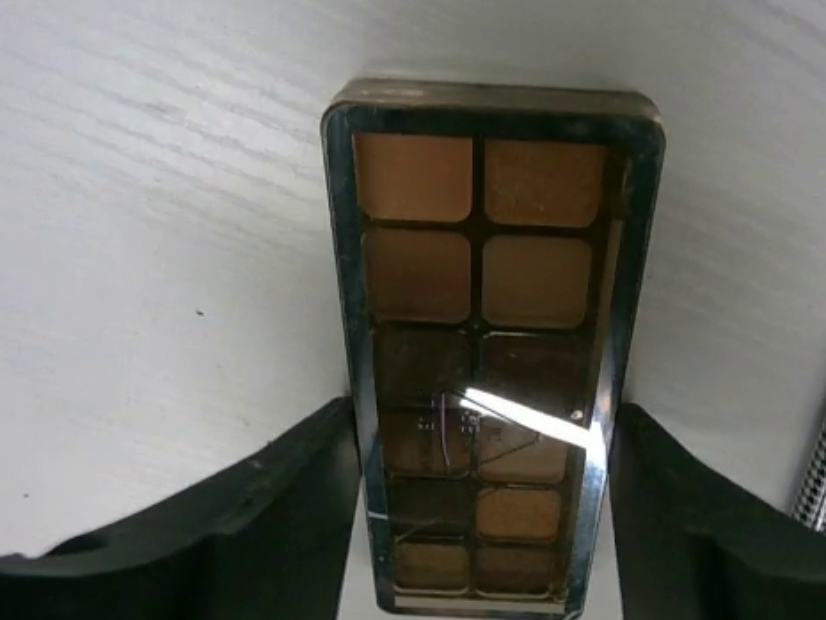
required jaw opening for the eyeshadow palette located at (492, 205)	2.0 in
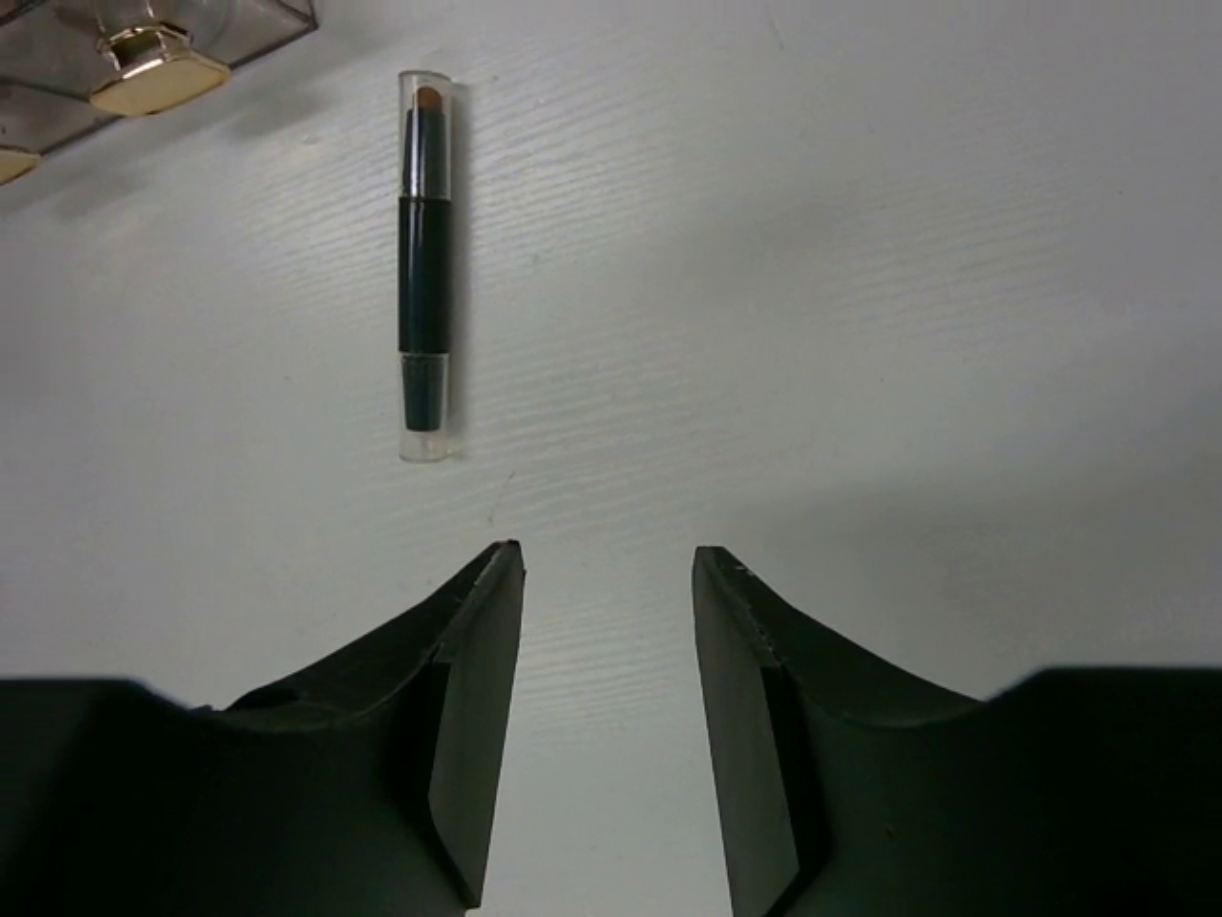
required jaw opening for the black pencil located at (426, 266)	0.6 in
